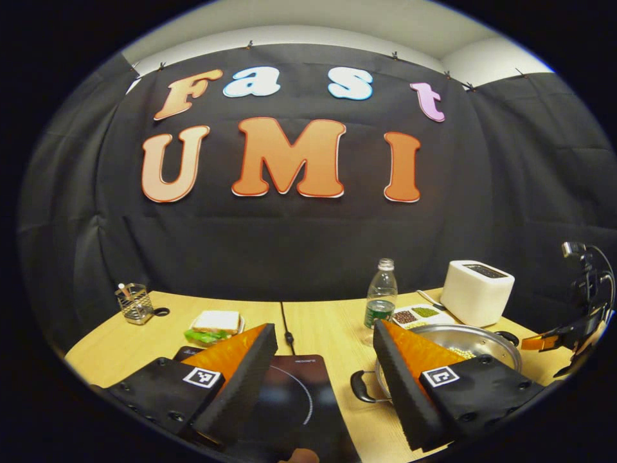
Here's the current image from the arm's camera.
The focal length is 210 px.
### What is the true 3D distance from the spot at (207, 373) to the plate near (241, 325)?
approx 41.7 cm

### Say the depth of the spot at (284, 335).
Depth: 40.4 cm.

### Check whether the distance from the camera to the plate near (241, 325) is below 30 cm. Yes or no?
no

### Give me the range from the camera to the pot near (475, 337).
Depth: 24.7 cm.

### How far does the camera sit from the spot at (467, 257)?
Maybe 70.7 cm.

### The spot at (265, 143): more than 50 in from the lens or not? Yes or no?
no

